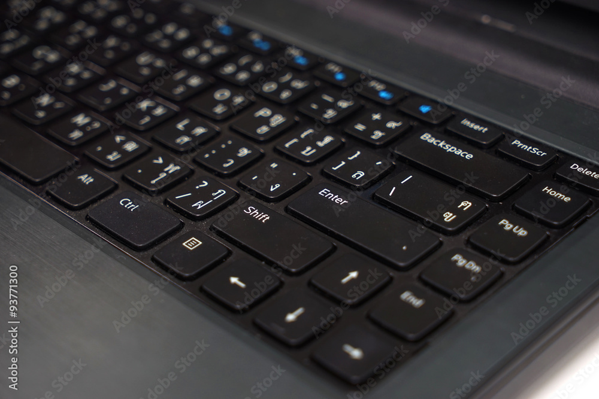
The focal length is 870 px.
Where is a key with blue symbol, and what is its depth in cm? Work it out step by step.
Pixel: (426, 109)
Edge pixels: (400, 103), (451, 115)
Apparent size = √((451 − 400)² + (115 − 103)²) = 52 px
Real size ≈ 1.4 cm
Depth = focal length × real size / apparent size = 870 × 1.4 / 52 = 23.4 cm
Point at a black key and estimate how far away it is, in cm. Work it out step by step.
Pixel: (365, 225)
Edge pixels: (296, 198), (430, 252)
Apparent size = √((430 − 296)² + (252 − 198)²) = 144 px
Real size ≈ 3.3 cm
Depth = focal length × real size / apparent size = 870 × 3.3 / 144 = 19.9 cm
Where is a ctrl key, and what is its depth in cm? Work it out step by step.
Pixel: (134, 220)
Edge pixels: (91, 210), (177, 230)
Apparent size = √((177 − 91)² + (230 − 210)²) = 88 px
Real size ≈ 2.1 cm
Depth = focal length × real size / apparent size = 870 × 2.1 / 88 = 20.8 cm
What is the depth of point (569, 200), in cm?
20.0
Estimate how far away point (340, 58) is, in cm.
26.2
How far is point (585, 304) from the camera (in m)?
0.18
